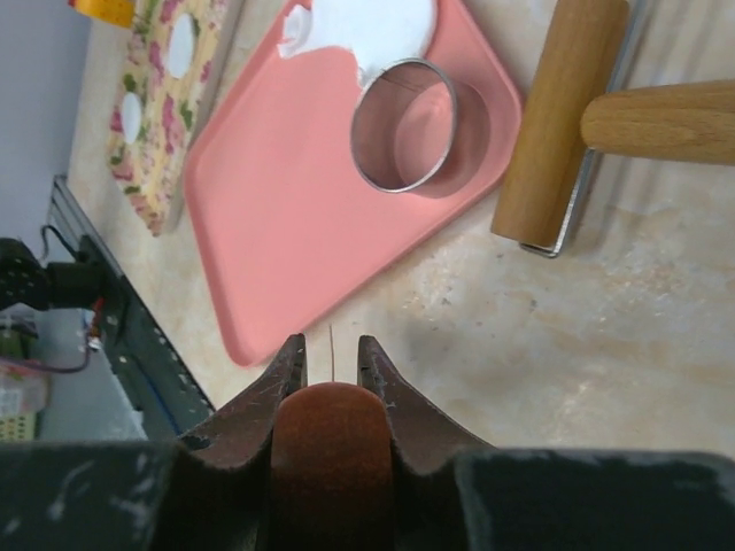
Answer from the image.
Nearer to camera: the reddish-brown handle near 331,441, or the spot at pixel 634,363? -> reddish-brown handle near 331,441
